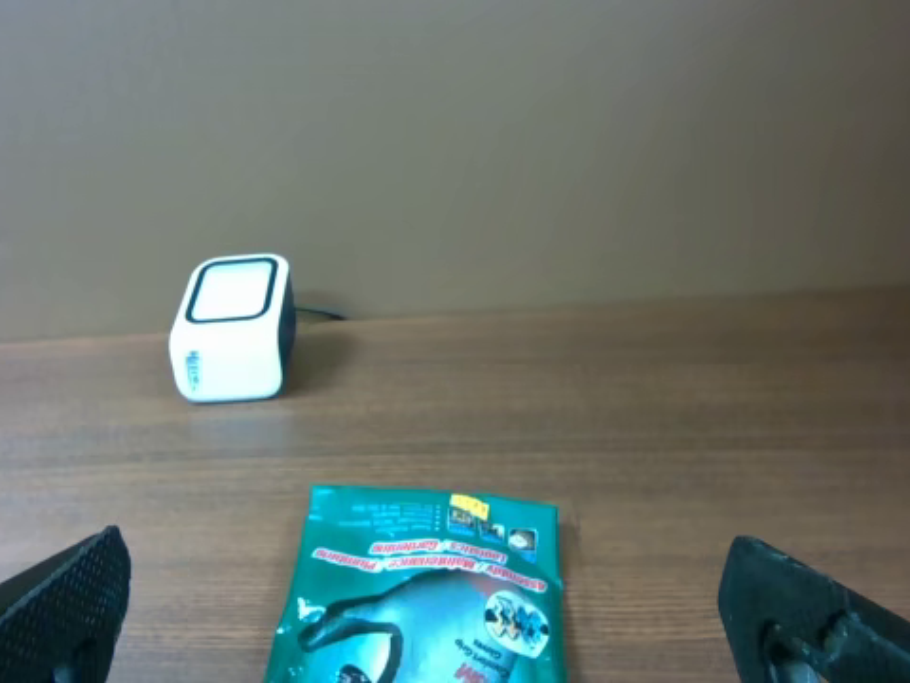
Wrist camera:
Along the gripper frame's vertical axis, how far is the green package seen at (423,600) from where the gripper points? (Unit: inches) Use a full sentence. The TCP, moving up or down in gripper coordinates to center on the green package seen at (423,600), needs to go 6.1 inches down.
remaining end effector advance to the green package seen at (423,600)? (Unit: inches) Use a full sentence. The approach-axis offset between the TCP and the green package seen at (423,600) is 5.3 inches.
